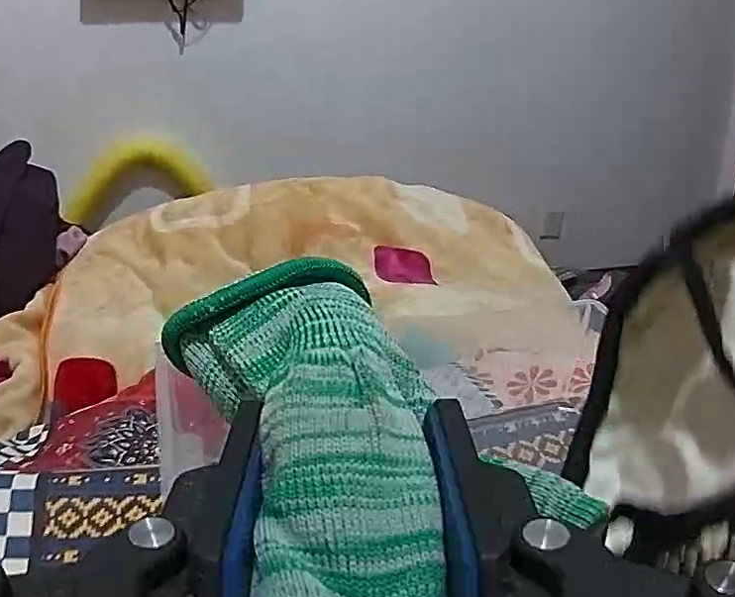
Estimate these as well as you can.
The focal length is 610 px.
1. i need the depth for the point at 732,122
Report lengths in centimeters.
205.1 cm
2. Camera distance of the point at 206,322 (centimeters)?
14.1 cm
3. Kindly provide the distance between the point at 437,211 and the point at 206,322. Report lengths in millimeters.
814 mm
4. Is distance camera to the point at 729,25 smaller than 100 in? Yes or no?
yes
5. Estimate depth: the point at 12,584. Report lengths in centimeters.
6.8 cm
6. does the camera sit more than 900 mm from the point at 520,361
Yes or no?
no
